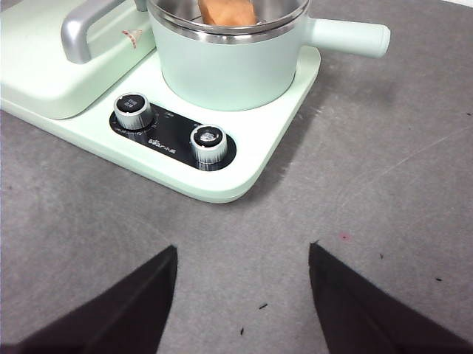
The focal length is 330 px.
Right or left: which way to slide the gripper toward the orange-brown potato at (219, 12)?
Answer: left
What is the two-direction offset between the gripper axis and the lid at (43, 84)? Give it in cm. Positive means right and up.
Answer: (-18.8, +3.9)
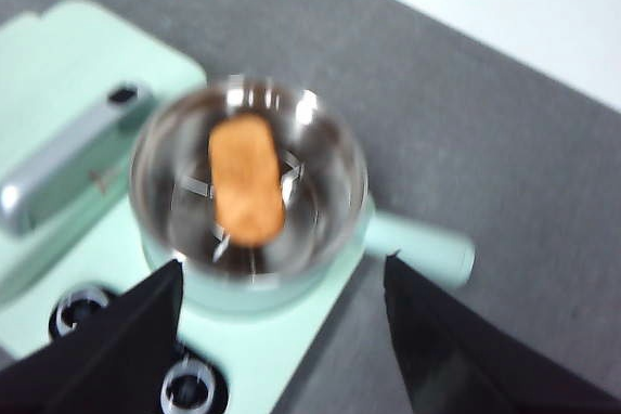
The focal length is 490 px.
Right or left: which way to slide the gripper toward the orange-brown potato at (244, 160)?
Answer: left
